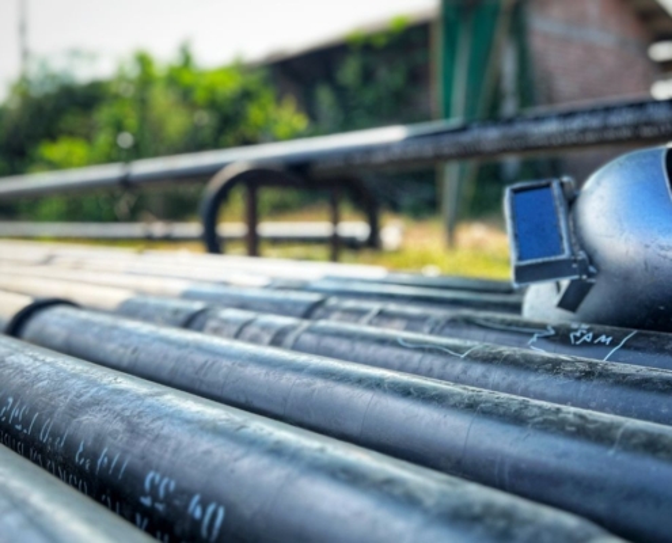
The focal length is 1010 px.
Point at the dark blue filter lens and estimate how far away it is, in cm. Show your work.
Location: (536, 224)
Endpoints: (531, 189), (540, 257)
Apparent span = sqrt((540 - 531)^2 + (257 - 189)^2) = 69 px
Actual span ≈ 9.3 cm
Depth = focal length * actual span / apparent span = 1010 * 9.3 / 69 = 136.1 cm
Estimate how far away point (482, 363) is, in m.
1.290
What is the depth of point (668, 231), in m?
1.316
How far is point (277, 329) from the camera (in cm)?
140.3
